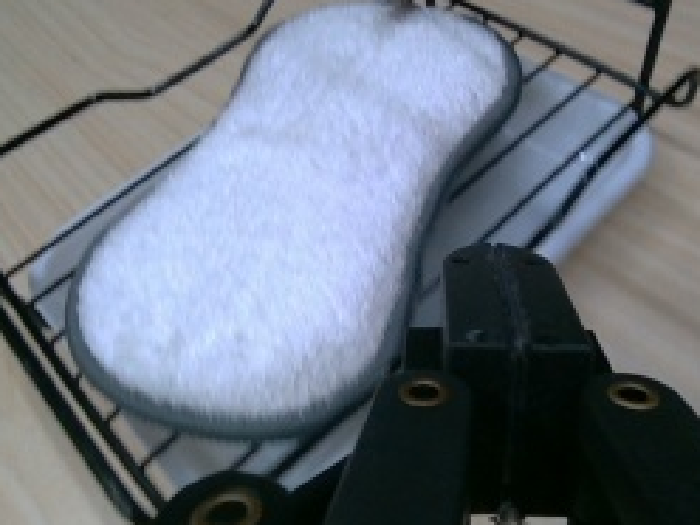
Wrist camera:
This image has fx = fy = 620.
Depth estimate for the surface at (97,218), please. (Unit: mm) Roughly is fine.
around 216 millimetres
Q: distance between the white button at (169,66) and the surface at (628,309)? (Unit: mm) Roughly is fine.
not visible
